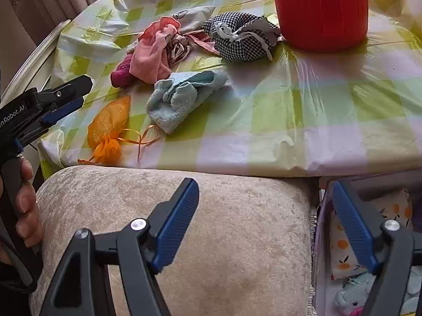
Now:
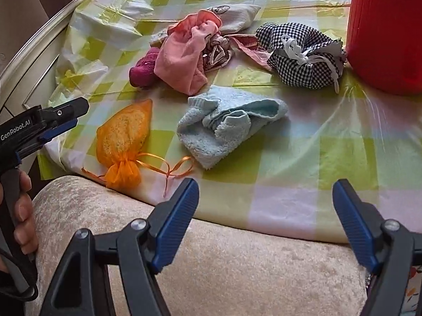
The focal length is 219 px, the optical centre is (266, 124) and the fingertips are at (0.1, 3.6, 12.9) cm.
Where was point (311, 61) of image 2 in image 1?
[241, 37]
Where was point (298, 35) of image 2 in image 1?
[232, 20]
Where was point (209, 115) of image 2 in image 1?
[166, 92]
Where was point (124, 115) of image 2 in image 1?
[108, 110]
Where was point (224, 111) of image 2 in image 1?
[175, 85]
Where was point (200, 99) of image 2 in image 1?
[160, 81]
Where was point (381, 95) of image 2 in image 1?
[312, 55]
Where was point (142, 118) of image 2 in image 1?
[122, 108]
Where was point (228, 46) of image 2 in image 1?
[187, 43]
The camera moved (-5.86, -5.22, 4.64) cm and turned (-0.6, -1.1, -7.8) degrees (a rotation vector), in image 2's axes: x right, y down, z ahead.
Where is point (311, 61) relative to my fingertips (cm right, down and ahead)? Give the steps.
In image 1: (241, 37)
Lens distortion: small
Corrected for the turn = (241, 37) rotated by (0.6, 1.1, 7.8) degrees = (257, 32)
Parallax in x = 257 - 311 = -54 px
Pixels from centre = 257 - 266 = -9 px
Depth = (focal length × move right - pixels from centre × move ahead) / parallax = (219 × (-5.86) - (-9) × 4.64) / (-54) = (-1283.34 - (-41.76)) / (-54) = -1241.58 / (-54) = 23.0 cm
Right of the camera ≈ 5.0 cm
Down from the camera ≈ -6.9 cm
From the fingertips = (right, down, depth) - fingertips = (5.0, -6.9, 23.0) - (0.1, 3.6, 12.9) = (4.9, -10.5, 10.1) cm
Would the fingertips close on that exact spot? no
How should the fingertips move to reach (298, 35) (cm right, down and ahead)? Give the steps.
In image 1: (232, 20)
Lens distortion: too large to triangulate
Depth by eye ≈ 22.5 cm
Right of the camera ≈ 3.6 cm
Down from the camera ≈ -9.8 cm
From the fingertips = (right, down, depth) - fingertips = (3.6, -9.8, 22.5) - (0.1, 3.6, 12.9) = (3.5, -13.4, 9.6) cm
Would the fingertips close on that exact spot? no
